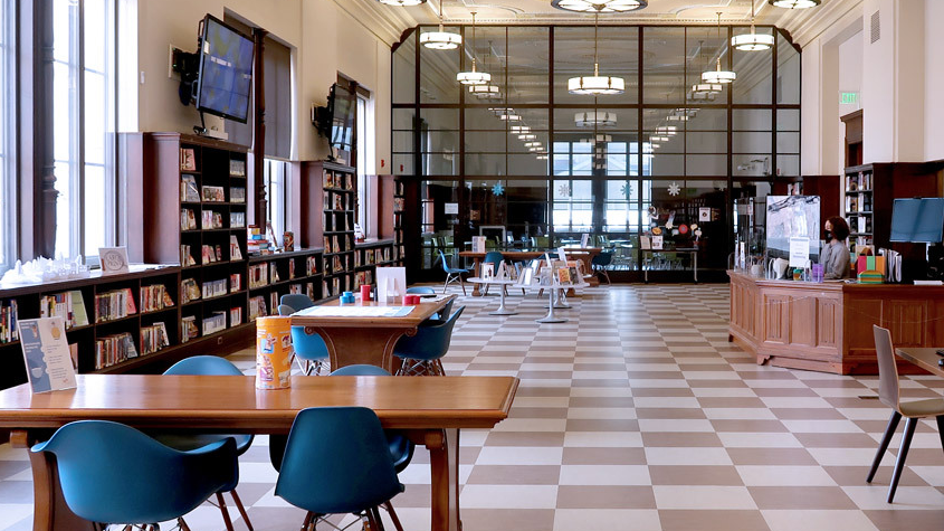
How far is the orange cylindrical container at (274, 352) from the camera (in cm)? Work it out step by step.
Edges: (274, 316), (274, 389)
Real span ≈ 30.8 cm
Span in the image = 389 - 316 = 73 px
Focal length ≈ 900 px
Distance = focal length * real span / span in the image = 900 * 30.8 / 73 = 379.7 cm
